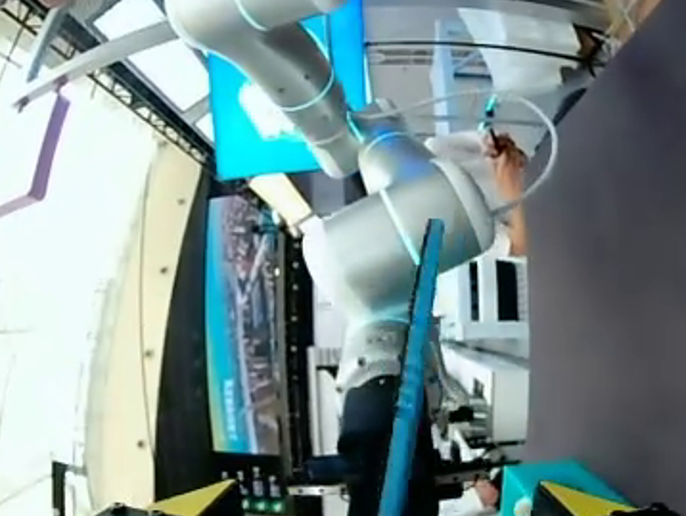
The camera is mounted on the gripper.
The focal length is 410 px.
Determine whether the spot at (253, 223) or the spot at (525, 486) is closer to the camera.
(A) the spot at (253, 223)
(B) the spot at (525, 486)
(B)

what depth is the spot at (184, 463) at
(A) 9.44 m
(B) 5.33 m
(B)

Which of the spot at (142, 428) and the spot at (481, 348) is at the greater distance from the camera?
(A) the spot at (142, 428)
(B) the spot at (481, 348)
(A)

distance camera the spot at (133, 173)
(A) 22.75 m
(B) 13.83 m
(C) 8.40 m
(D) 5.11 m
(D)

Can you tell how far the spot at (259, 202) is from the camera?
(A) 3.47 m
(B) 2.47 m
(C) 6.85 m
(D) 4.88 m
(C)

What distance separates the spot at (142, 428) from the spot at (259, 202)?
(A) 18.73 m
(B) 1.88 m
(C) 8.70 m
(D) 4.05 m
(D)

